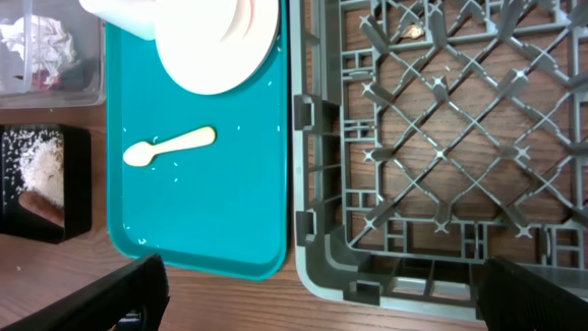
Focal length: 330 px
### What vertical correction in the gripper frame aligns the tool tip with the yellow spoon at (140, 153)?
120 millimetres down

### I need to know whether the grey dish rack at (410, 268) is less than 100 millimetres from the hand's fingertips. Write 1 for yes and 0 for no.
0

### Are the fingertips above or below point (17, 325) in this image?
above

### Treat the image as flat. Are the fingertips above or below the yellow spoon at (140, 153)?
below

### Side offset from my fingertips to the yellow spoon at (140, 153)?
254 millimetres left

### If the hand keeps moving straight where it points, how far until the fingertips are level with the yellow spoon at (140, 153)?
around 339 millimetres

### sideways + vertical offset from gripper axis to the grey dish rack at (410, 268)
83 millimetres right / 162 millimetres down

